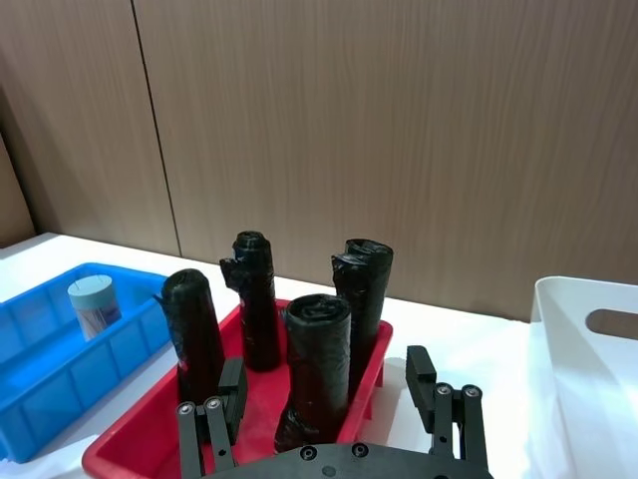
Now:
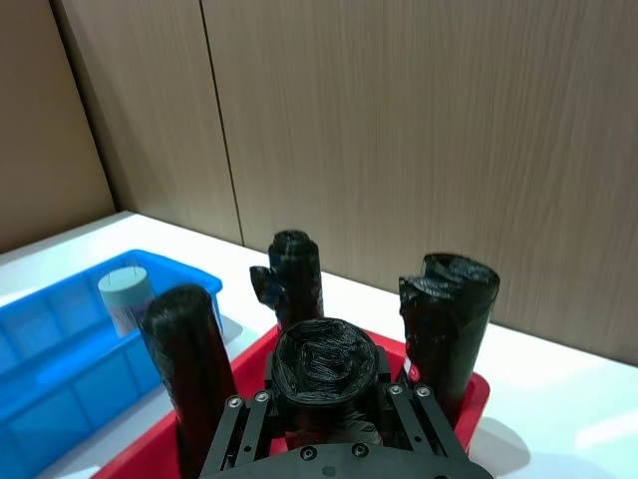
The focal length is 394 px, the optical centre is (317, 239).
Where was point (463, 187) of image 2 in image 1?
[365, 196]
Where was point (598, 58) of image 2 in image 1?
[443, 111]
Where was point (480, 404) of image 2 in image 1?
[388, 337]
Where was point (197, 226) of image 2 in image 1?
[132, 241]
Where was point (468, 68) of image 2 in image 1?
[363, 112]
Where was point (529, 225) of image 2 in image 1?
[412, 222]
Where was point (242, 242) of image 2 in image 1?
[180, 254]
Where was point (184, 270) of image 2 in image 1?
[143, 276]
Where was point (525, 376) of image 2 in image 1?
[417, 329]
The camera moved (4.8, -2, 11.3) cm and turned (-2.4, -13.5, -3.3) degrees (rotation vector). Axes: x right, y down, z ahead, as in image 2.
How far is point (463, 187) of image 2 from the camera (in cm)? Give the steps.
Match in image 1: (365, 196)
Lens distortion: small
Without the rotation = (365, 196) rotated by (2.4, 13.5, 3.3) degrees = (468, 182)
Parallax in x = 468 - 463 = 5 px, too small to triangulate
Estimated depth: about 40.5 cm
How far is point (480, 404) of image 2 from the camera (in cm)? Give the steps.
Match in image 1: (388, 337)
Lens distortion: small
Without the rotation = (388, 337) rotated by (2.4, 13.5, 3.3) degrees = (483, 333)
Parallax in y = 333 - 404 = -71 px
Pixels from centre = 333 - 239 = 94 px
Depth = (focal length * move down - pixels from centre * move ahead) / parallax = (394 * (-2) - 94 * 11.3) / (-71) = (-788 - 1062.2) / (-71) = -1850.2 / (-71) = 26.1 cm
